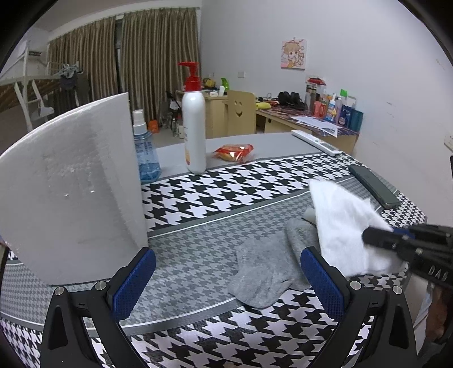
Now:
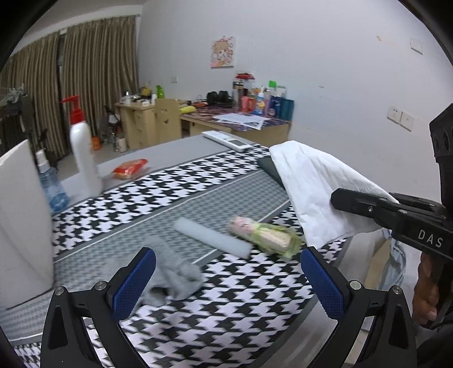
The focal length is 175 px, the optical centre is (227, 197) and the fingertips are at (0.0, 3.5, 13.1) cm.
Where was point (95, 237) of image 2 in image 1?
[211, 215]
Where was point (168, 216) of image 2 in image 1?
[292, 205]
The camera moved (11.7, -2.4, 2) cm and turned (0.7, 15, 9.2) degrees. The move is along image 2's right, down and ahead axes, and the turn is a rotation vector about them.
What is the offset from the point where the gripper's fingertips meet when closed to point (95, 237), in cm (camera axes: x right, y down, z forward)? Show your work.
In image 1: (211, 215)
Lens distortion: too large to triangulate
Depth ≈ 19.5 cm
Right of the camera ≈ -19.1 cm
Down from the camera ≈ 5.8 cm
Offset = (right, down, depth) - fingertips = (-19.1, 5.8, 19.5) - (0.0, 3.5, 13.1) = (-19.1, 2.3, 6.4) cm
Between the fingers? no
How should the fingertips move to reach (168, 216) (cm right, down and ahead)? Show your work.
In image 1: (292, 205)
Lens distortion: too large to triangulate
Depth ≈ 24.5 cm
Right of the camera ≈ -8.6 cm
Down from the camera ≈ 2.9 cm
Offset = (right, down, depth) - fingertips = (-8.6, 2.9, 24.5) - (0.0, 3.5, 13.1) = (-8.6, -0.6, 11.4) cm
Between the fingers? no
